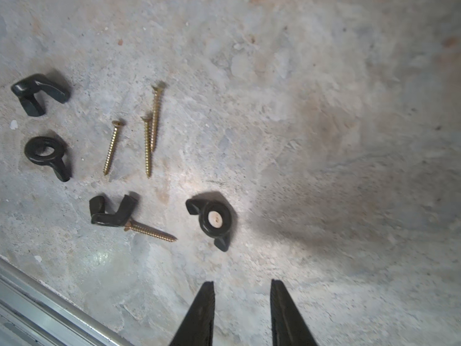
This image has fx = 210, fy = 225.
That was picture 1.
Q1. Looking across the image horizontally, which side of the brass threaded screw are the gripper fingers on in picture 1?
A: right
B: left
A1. A

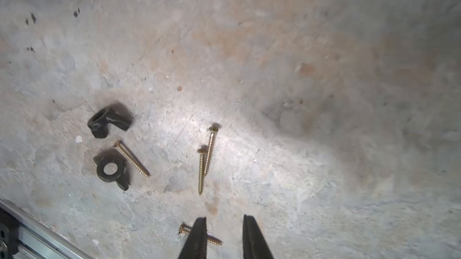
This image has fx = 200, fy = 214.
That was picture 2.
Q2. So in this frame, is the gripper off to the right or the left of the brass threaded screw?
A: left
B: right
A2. B

